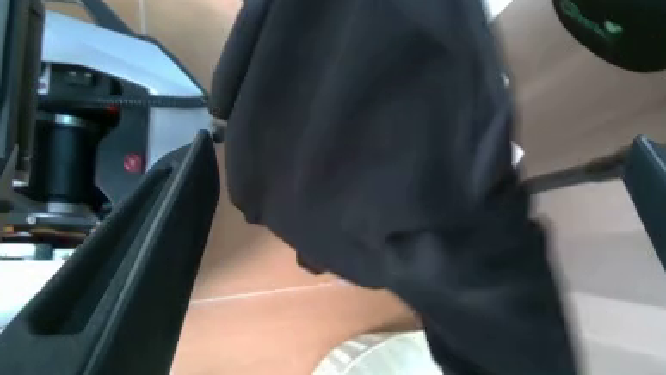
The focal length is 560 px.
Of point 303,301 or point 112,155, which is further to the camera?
point 303,301

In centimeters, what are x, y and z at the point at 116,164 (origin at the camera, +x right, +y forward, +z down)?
(-35.7, 95.9, -3.9)

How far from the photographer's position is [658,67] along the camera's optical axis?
2.166ft

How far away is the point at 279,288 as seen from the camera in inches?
49.15

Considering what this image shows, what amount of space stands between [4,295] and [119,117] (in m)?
0.331

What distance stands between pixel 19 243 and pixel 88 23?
14.93 inches

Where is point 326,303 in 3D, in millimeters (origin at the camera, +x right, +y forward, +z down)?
(-11, 1258, 261)

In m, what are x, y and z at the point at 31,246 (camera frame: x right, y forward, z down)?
(-0.489, 0.951, 0.097)

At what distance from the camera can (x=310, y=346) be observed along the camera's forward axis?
1247 millimetres

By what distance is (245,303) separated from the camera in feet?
4.063

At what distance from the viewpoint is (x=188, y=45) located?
1.179 meters

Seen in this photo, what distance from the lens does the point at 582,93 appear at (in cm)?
98.6

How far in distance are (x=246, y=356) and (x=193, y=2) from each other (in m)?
0.763

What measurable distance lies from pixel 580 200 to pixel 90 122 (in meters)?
0.896

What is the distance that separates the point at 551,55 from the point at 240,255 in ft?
2.541

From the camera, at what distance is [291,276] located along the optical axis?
4.109 ft

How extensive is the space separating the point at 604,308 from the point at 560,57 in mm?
478

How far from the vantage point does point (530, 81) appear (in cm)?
114.2

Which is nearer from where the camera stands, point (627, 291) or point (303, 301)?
point (627, 291)

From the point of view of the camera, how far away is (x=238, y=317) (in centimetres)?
123.4
